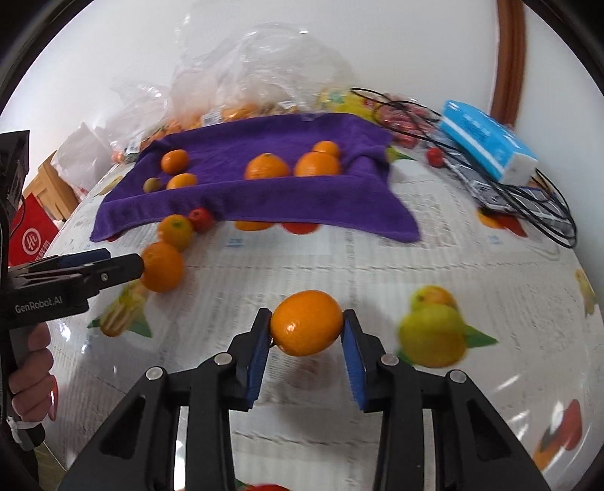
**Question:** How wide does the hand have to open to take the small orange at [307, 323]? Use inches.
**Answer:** Best guess: 1.4 in.

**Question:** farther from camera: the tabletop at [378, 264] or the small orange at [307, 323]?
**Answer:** the tabletop

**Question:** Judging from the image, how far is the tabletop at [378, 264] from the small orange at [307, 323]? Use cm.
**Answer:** Straight line: 9.2 cm.

